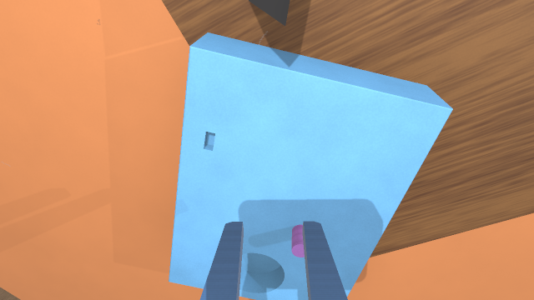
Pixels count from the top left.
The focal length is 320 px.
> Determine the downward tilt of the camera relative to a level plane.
60 deg
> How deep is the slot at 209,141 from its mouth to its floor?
5 mm
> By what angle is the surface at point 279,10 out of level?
70 deg
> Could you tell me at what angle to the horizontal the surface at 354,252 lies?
0 deg
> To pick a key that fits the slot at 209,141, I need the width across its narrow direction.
5 mm
